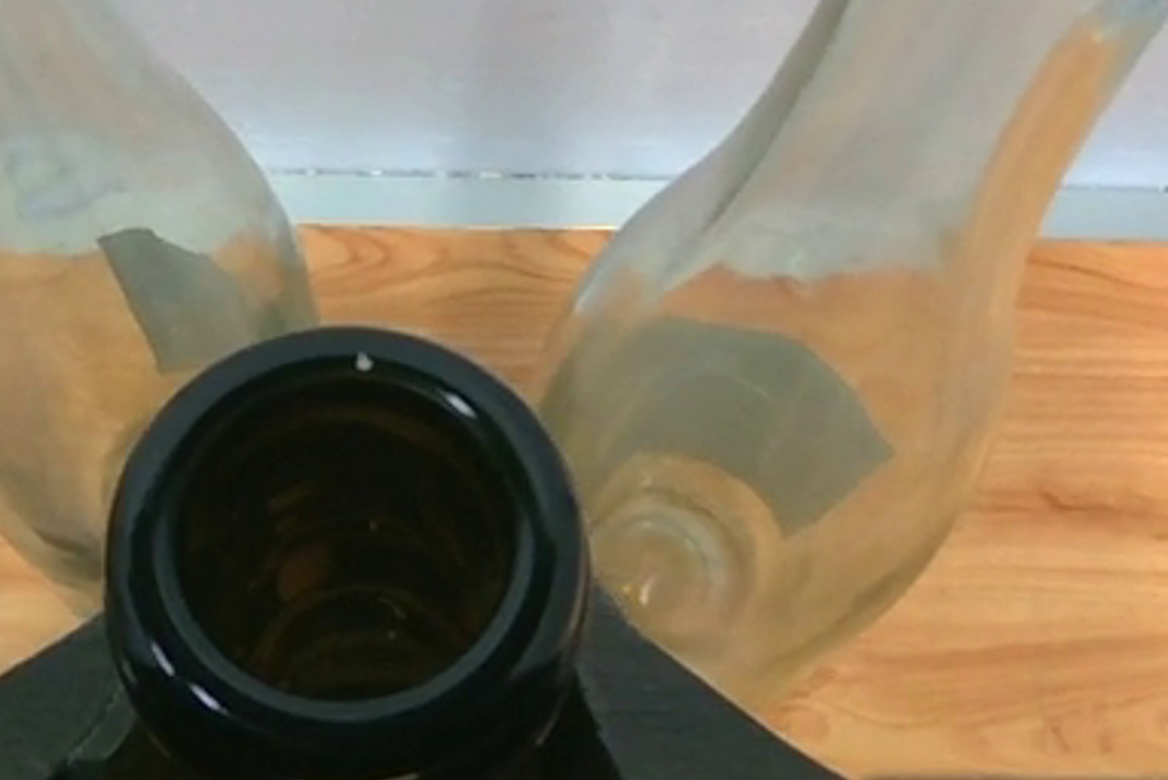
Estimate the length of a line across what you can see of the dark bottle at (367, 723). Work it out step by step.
True size ≈ 2.9 cm
Opposite edges: (129, 691), (532, 746)
Size in pixels = √((532 - 129)² + (746 - 691)²) = 407 px
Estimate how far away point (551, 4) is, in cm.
37.1
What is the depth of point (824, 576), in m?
0.226
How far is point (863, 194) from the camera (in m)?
0.156
